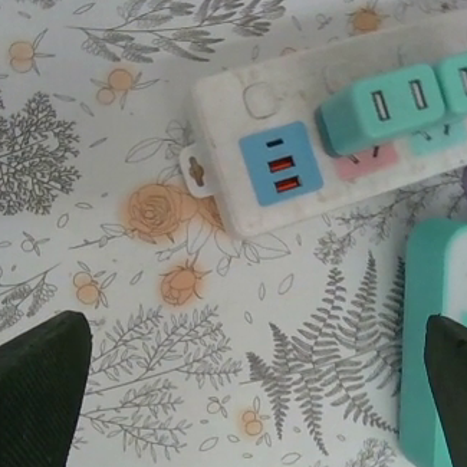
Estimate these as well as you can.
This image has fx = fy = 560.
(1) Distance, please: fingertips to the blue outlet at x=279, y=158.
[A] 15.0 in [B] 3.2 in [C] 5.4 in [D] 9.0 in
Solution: C
